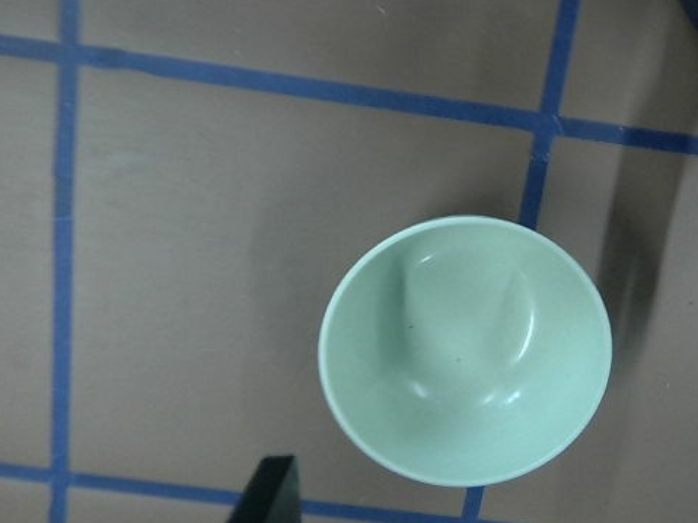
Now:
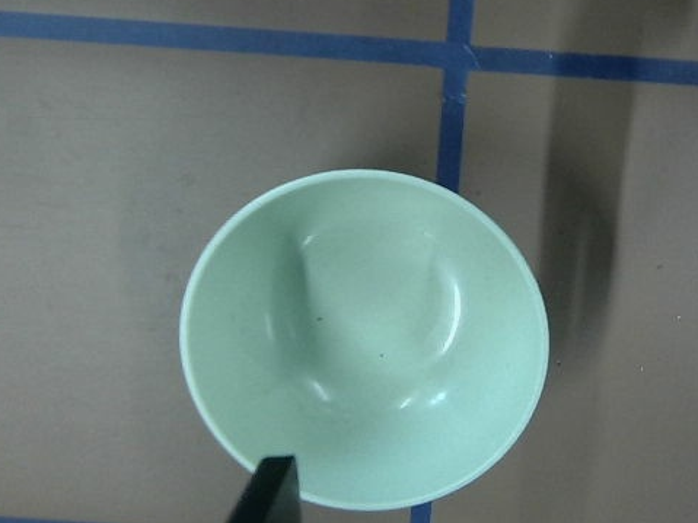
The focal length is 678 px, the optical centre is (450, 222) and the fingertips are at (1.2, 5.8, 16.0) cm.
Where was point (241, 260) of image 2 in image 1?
[364, 281]
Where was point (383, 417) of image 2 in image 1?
[459, 411]
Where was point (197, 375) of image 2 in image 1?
[328, 369]
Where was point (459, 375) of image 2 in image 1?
[525, 381]
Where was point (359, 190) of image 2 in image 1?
[464, 230]
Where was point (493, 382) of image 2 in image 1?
[556, 390]
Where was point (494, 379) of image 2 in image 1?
[557, 387]
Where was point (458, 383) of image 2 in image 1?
[524, 388]
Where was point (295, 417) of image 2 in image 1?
[390, 407]
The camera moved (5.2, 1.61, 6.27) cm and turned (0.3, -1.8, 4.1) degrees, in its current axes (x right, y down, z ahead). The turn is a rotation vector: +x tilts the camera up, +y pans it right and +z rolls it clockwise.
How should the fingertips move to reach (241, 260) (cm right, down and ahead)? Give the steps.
In image 1: (364, 281)
Lens distortion: small
Corrected for the turn = (364, 281) rotated by (-0.3, 1.8, -4.1) degrees = (390, 290)
Parallax in x = 390 − 241 = 149 px
Pixels from centre = 390 − 450 = -60 px
Depth = (focal length × move right − pixels from centre × move ahead) ÷ parallax = (678 × 5.2 − (-60) × 6.27) ÷ 149 = (3525.6 − (-376.2)) ÷ 149 = 3901.8 ÷ 149 = 26.2 cm
Right of the camera = (x − centre x) × depth ÷ focal length = (241 − 450) × 26.2 ÷ 678 = -8.1 cm
Down from the camera = (y − centre y) × depth ÷ focal length = (260 − 222) × 26.2 ÷ 678 = 1.5 cm
Offset = (right, down, depth) − fingertips = (-8.1, 1.5, 26.2) − (1.2, 5.8, 16.0) = (-9.3, -4.3, 10.2) cm
Would closing now pinch that exact spot? no
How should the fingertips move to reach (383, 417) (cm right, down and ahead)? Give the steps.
In image 1: (459, 411)
Lens distortion: small
Corrected for the turn = (459, 411) rotated by (-0.3, 1.8, -4.1) degrees = (494, 413)
Parallax in x = 494 − 383 = 111 px
Pixels from centre = 494 − 450 = 44 px
Depth = (focal length × move right − pixels from centre × move ahead) ÷ parallax = (678 × 5.2 − 44 × 6.27) ÷ 111 = (3525.6 − 275.88) ÷ 111 = 3249.72 ÷ 111 = 29.3 cm
Right of the camera = (x − centre x) × depth ÷ focal length = (383 − 450) × 29.3 ÷ 678 = -2.9 cm
Down from the camera = (y − centre y) × depth ÷ focal length = (417 − 222) × 29.3 ÷ 678 = 8.4 cm
Offset = (right, down, depth) − fingertips = (-2.9, 8.4, 29.3) − (1.2, 5.8, 16.0) = (-4.1, 2.6, 13.3) cm
Would closing now pinch that exact spot? no
